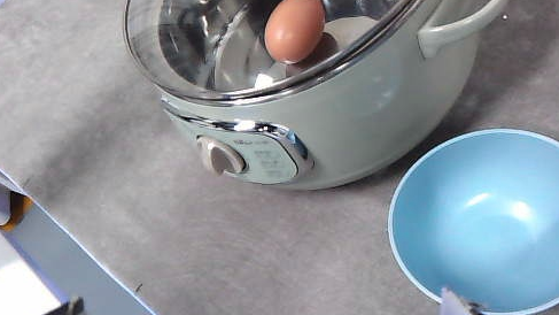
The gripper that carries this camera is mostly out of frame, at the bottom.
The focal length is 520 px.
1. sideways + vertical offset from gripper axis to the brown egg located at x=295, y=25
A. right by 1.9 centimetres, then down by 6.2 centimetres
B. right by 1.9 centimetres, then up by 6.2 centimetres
B.
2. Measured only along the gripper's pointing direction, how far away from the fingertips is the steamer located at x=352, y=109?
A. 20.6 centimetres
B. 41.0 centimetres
A.
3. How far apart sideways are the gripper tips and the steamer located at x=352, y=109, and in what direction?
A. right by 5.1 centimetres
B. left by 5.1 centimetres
A.
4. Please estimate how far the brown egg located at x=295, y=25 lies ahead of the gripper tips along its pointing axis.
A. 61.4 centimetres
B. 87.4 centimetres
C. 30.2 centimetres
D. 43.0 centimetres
C.
